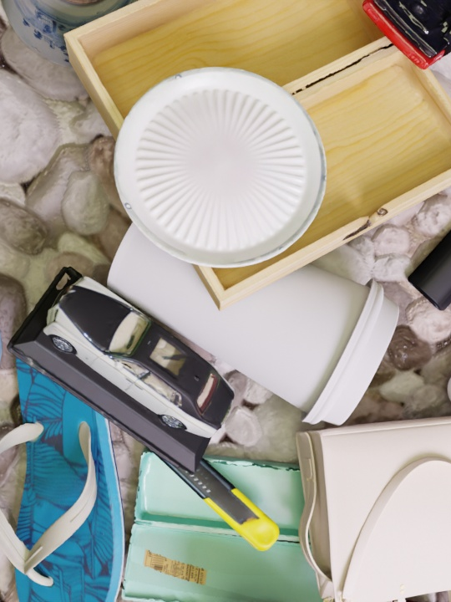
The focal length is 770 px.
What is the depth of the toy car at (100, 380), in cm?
62.4
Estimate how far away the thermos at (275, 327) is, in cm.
64.0
